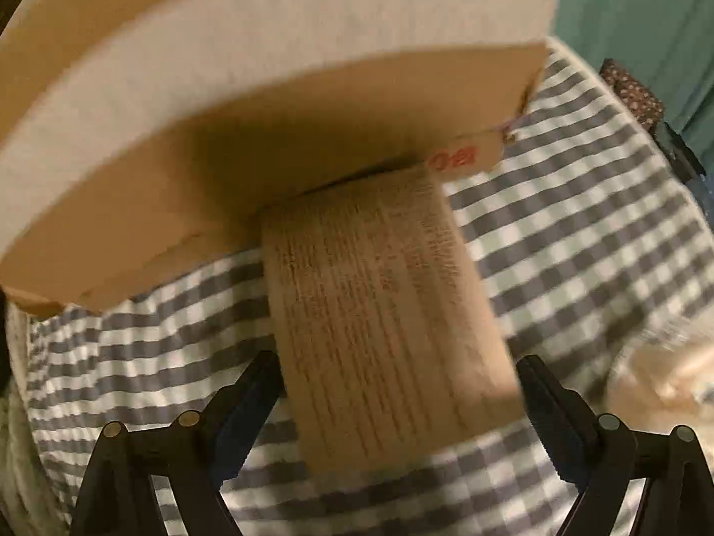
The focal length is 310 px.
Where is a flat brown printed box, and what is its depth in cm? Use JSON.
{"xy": [385, 314], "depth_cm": 8.7}
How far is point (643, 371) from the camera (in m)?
0.093
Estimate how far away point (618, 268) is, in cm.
11.2
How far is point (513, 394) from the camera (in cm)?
7.9
